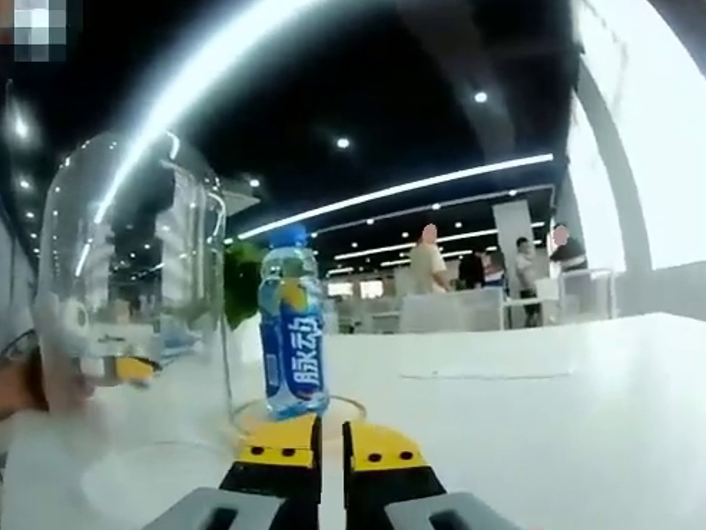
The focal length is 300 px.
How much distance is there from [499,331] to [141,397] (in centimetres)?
100.5

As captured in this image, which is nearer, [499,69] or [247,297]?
[247,297]

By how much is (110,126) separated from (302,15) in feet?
7.243

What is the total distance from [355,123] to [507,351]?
2.927m

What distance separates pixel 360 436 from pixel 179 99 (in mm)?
3030

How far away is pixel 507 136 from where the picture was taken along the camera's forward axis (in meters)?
3.125

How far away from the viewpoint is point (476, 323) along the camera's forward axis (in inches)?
44.35

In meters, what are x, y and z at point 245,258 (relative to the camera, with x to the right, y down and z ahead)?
(-0.242, -0.015, 0.655)

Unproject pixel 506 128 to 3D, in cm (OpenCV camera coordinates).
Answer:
(182.1, -160.6, 297.3)

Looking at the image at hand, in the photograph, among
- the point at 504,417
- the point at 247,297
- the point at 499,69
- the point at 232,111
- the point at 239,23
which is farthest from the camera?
the point at 232,111

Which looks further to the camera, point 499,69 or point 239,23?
point 499,69

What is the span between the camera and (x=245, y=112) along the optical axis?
2.593 metres

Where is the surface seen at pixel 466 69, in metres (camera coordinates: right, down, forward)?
(1.063, -1.787, 2.211)

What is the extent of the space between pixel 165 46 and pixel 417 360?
8.663 feet

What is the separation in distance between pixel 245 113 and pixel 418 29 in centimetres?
181.5

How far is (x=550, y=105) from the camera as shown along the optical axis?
249.7 cm

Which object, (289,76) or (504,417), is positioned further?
(289,76)

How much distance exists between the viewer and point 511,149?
336.8cm

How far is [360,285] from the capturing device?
210.80 inches

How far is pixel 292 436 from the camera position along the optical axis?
0.265 feet

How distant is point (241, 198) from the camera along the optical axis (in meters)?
3.835

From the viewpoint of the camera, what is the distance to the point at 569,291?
69.60 inches

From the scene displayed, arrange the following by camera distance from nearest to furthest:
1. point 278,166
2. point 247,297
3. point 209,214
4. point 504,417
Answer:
point 209,214 → point 504,417 → point 247,297 → point 278,166
